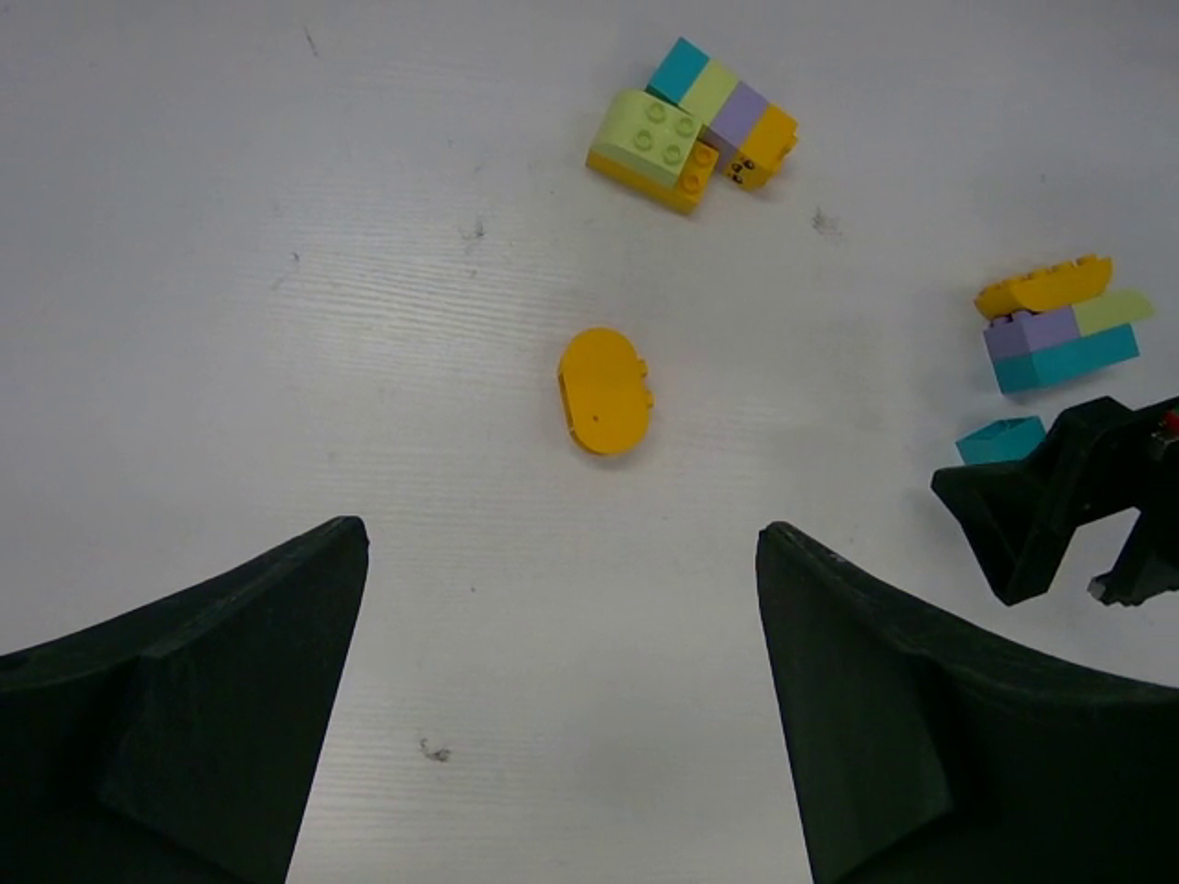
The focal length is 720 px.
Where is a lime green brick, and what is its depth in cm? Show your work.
Position in the image: (649, 137)
Opposite edges: (606, 115), (687, 155)
Size in the image = √((687 - 606)² + (155 - 115)²) = 90 px
True size ≈ 4.6 cm
Distance from the camera = focal length · true size / size in the image = 720 · 4.6 / 90 = 36.8 cm
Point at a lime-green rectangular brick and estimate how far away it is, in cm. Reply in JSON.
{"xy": [1115, 308], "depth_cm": 38.7}
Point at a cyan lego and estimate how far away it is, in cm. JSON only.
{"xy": [1071, 360], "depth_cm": 38.4}
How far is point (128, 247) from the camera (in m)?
0.364
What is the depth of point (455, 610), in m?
0.375
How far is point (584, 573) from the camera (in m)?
0.383
